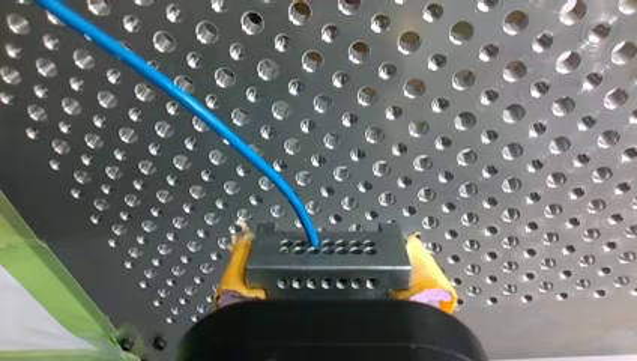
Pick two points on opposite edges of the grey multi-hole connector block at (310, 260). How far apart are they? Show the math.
Real span ≈ 4.0 cm
Edge pixels: (248, 260), (407, 260)
Span in pixels = 407 - 248 = 159 px
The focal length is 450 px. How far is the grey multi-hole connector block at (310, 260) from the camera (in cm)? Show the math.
Distance = focal length · real span / span in pixels = 450 · 4.0 / 159 = 11.3 cm
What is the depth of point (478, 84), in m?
0.191
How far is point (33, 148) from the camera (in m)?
0.236
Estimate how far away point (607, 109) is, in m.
0.192
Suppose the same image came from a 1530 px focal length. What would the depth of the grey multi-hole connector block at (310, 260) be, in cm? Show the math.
Distance = focal length · real span / span in pixels = 1530 · 4.0 / 159 = 38.5 cm
